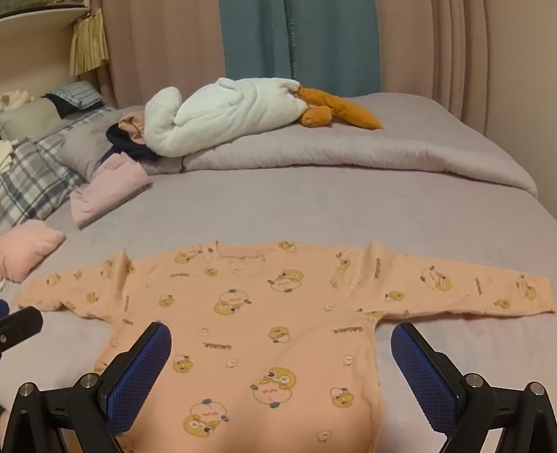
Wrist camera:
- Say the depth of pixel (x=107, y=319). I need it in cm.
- It's 31.2 cm away.
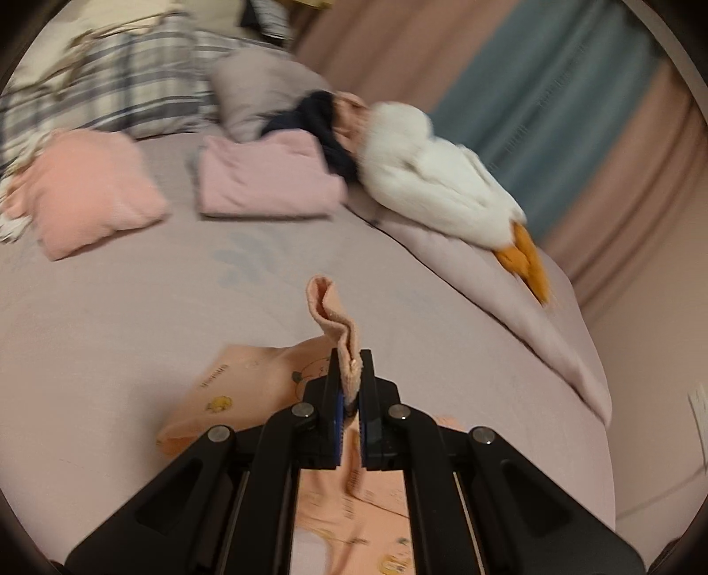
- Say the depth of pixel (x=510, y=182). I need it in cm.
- It's 104.8 cm away.
